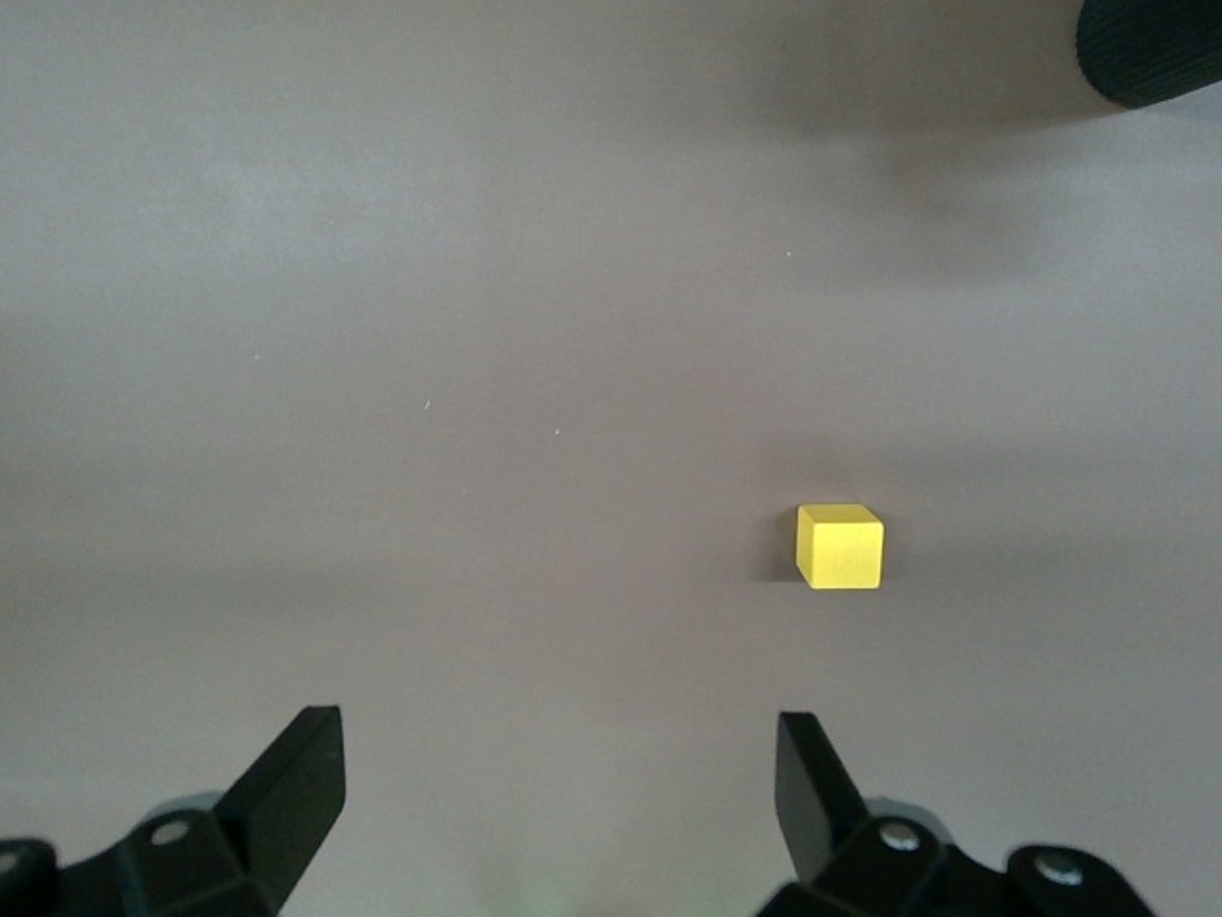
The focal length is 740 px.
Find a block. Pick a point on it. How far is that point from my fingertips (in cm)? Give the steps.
Where the fingertips would meet: at (567, 730), depth: about 16.4 cm
Block: at (837, 533), depth: about 52.1 cm
Forward = object depth - fingertip depth = 52.1 - 16.4 = 35.7 cm
Right of the fingertips: about 16.7 cm
Down from the fingertips: about -0.9 cm
Distance = sqrt(forward^2 + right^2 + down^2) = sqrt(35.7^2 + 16.7^2 + (-0.9)^2) = 39.4 cm
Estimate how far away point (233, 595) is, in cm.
59.3
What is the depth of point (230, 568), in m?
0.59
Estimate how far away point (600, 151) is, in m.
0.51
